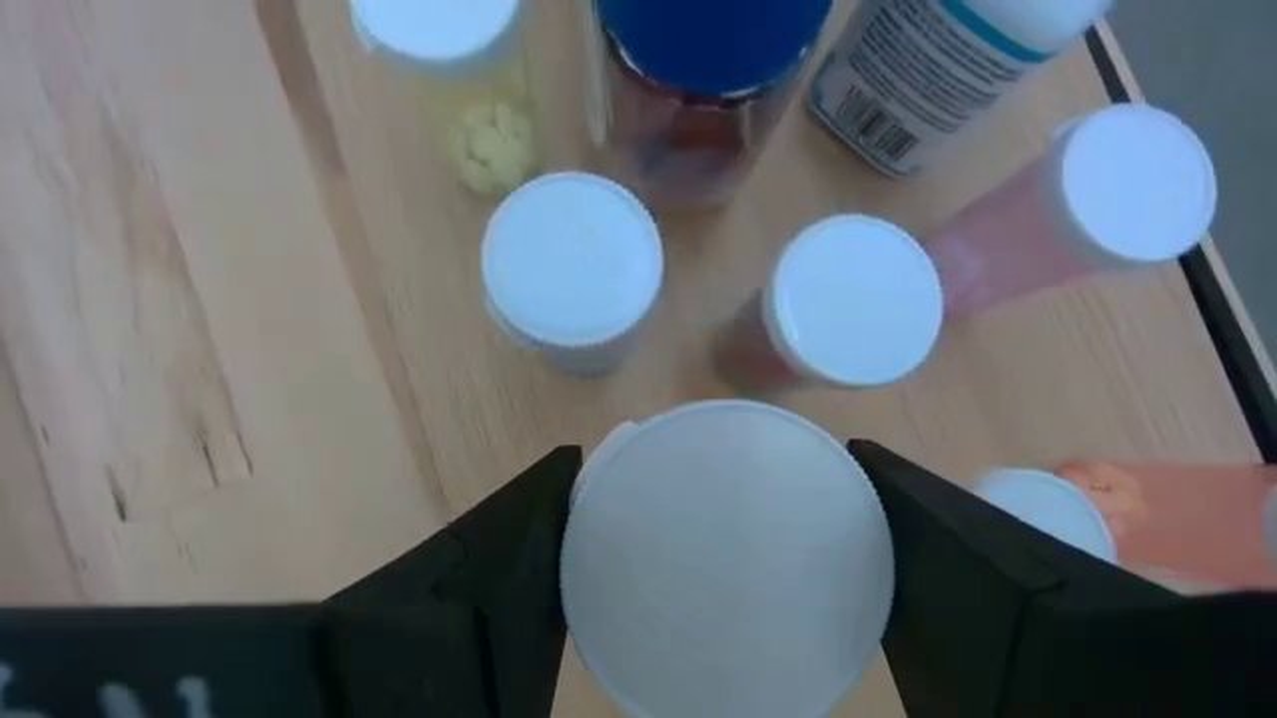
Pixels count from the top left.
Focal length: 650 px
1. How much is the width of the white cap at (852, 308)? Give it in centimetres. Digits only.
2.6
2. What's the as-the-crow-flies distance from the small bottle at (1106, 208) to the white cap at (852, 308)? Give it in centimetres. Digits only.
4.5
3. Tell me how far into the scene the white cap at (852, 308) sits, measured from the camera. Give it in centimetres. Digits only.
9.5
